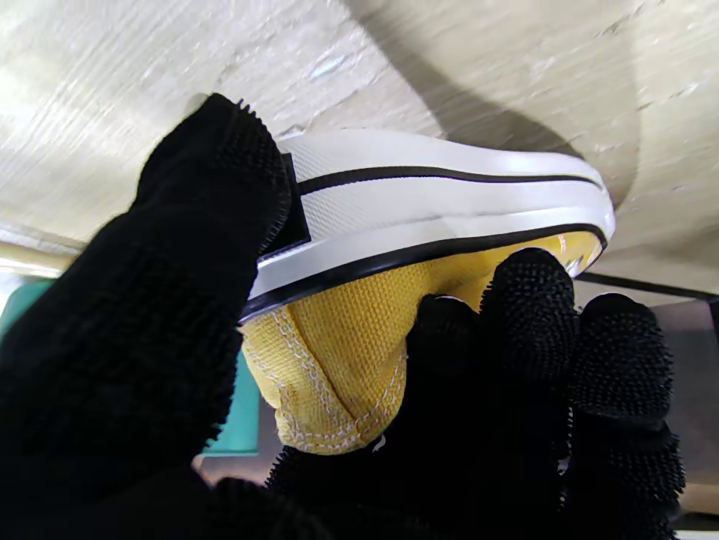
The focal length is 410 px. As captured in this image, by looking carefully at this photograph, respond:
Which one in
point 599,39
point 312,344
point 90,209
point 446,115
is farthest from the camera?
point 90,209

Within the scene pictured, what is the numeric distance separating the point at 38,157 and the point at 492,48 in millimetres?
232

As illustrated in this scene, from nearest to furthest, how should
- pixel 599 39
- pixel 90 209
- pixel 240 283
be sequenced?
pixel 240 283 → pixel 599 39 → pixel 90 209

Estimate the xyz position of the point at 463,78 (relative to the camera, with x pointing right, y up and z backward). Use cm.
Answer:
(4.0, 7.3, -15.6)

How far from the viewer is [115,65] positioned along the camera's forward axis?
168 mm

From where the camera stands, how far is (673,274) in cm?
30.2

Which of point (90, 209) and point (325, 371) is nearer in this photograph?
point (325, 371)

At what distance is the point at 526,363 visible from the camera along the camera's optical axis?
8.7 centimetres

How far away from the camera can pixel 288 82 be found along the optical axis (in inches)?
6.68

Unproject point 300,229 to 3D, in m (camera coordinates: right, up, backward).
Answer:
(-0.014, 0.009, -0.099)

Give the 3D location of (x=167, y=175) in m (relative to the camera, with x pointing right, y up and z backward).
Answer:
(-0.033, 0.016, -0.075)

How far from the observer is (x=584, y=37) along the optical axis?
0.13m

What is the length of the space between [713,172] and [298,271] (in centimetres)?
21.5

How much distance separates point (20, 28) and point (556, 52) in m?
0.19

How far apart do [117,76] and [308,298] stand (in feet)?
0.46

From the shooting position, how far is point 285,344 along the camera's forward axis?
0.331 ft

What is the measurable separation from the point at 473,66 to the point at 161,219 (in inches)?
5.17

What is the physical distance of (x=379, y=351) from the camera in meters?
0.10

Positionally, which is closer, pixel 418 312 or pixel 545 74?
pixel 418 312

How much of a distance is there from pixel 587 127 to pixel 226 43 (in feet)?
0.49

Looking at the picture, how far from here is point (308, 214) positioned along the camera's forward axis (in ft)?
0.33

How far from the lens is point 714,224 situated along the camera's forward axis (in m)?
0.23

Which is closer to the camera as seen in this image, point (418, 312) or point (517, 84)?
point (418, 312)
